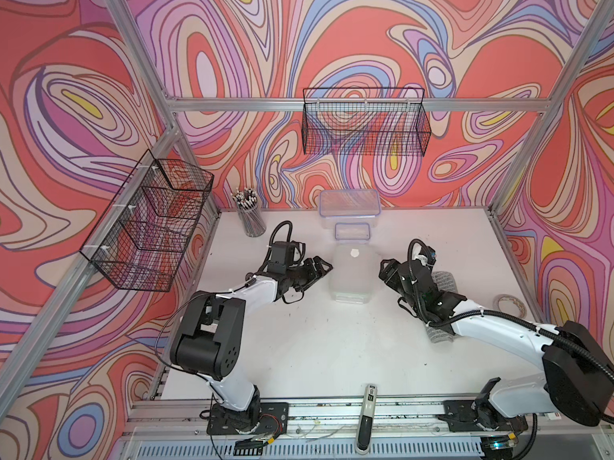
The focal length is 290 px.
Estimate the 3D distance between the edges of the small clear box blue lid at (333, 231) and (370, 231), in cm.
14.0
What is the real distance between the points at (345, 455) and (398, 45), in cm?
107.7
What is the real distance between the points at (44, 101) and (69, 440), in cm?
66.9
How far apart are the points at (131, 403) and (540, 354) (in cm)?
94.6
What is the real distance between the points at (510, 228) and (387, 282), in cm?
69.0
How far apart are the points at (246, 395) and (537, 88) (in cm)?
116.4
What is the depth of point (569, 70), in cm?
82.8
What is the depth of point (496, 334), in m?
0.519
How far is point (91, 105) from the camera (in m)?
0.654
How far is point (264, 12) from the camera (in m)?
0.757
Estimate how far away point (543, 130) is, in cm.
95.7
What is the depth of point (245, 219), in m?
1.061
